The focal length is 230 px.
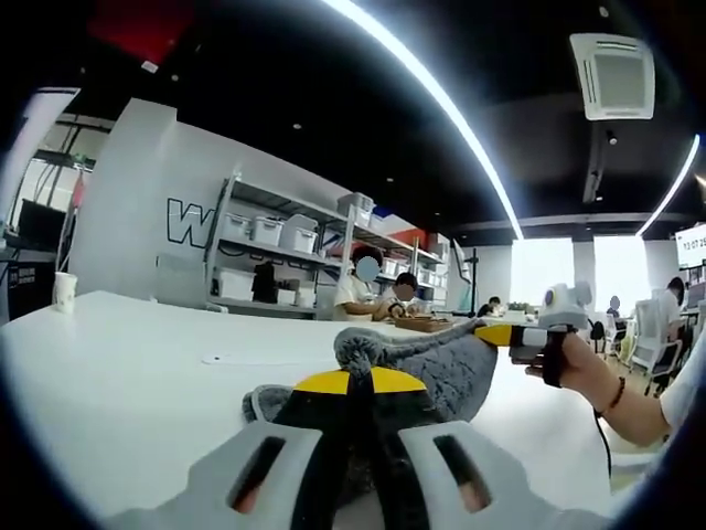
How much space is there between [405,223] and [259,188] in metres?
3.556

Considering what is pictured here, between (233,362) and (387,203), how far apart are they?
163.58 inches

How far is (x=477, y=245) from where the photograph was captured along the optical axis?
18.429 ft

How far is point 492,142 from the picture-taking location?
2345 mm

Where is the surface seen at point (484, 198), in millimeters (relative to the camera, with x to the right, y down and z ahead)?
(2354, -1215, 3724)

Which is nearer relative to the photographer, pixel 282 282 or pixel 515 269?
pixel 282 282

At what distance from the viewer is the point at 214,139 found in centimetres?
215.0

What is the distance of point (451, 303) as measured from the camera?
582.0 centimetres

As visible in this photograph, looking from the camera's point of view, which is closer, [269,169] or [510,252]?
[269,169]

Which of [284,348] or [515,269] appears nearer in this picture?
[284,348]

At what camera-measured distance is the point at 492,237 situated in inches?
206.75

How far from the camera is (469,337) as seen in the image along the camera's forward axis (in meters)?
0.243

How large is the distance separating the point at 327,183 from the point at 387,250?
1.575m

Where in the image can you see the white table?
[121, 363]

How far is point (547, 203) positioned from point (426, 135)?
9.949 ft

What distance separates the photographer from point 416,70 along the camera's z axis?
49.14 inches

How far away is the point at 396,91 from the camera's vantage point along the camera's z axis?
1.814 metres

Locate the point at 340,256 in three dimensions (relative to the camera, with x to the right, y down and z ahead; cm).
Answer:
(-23.5, -10.4, 324.6)
